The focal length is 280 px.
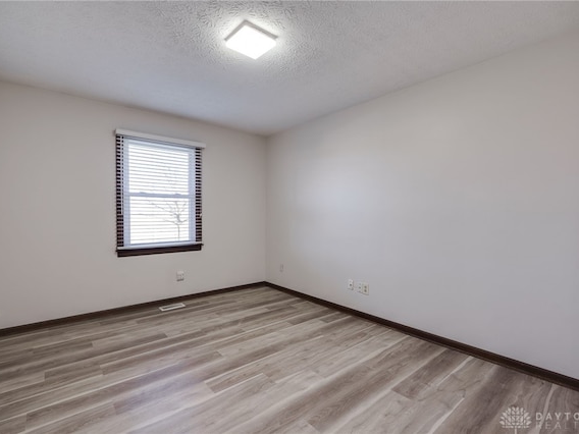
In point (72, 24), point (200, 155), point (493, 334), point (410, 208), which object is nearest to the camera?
point (72, 24)

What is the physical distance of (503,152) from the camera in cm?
234

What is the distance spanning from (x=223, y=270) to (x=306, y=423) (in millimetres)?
2961

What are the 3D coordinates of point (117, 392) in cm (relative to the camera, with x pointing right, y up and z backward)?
(-116, -119, -192)

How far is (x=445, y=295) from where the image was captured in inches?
106

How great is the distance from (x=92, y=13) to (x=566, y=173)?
3.44 metres

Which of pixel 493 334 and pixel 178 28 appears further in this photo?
pixel 493 334

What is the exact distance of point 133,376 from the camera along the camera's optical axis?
83.3 inches

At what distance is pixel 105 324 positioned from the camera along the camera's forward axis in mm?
3075

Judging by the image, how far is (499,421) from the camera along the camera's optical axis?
1.70 m

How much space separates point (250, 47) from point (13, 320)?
11.3ft

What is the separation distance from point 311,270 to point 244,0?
10.4ft

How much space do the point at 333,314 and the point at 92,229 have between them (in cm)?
301

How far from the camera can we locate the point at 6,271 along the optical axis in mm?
2784

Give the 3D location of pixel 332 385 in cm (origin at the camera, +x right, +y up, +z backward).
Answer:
(31, -120, -203)

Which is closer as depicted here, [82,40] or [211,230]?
[82,40]

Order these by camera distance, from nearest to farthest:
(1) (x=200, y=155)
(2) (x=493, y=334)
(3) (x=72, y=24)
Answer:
1. (3) (x=72, y=24)
2. (2) (x=493, y=334)
3. (1) (x=200, y=155)

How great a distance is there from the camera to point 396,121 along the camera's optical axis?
10.0 feet

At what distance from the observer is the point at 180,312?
137 inches

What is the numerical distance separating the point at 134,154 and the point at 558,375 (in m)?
4.57

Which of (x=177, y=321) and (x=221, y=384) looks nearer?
(x=221, y=384)

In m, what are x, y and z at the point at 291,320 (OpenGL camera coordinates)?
(0.02, -1.19, -3.27)

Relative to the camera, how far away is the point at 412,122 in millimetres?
2923
